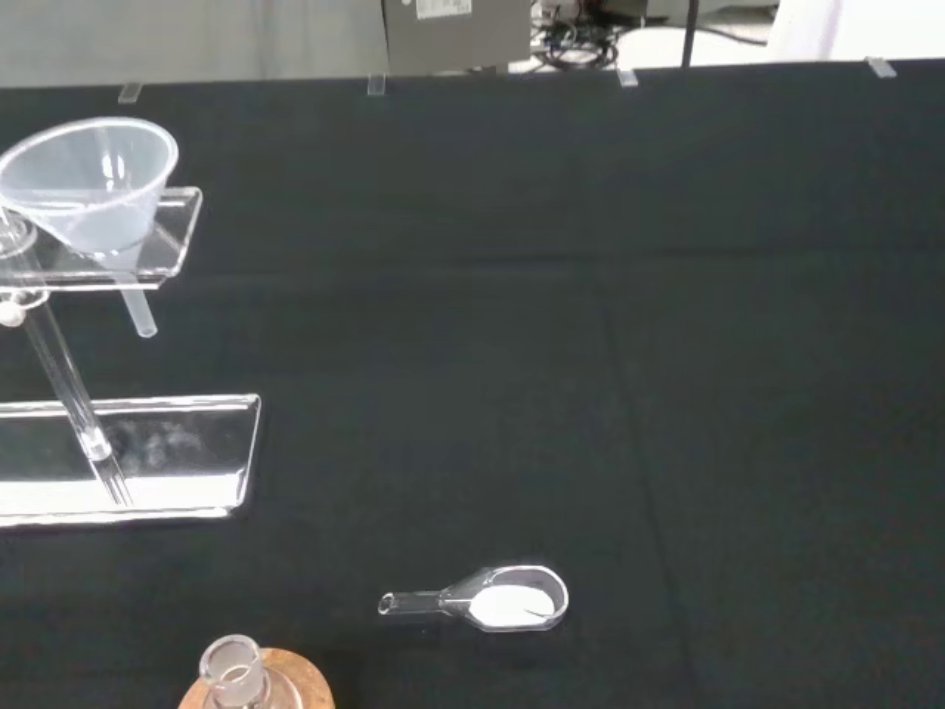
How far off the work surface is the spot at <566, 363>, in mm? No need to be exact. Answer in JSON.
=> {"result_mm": 0}
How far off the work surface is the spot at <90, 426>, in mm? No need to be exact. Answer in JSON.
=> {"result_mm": 33}
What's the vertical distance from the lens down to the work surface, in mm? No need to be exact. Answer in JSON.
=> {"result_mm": 467}
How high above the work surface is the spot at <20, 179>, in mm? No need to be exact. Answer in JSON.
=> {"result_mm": 210}
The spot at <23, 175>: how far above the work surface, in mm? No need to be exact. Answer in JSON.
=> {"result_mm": 210}
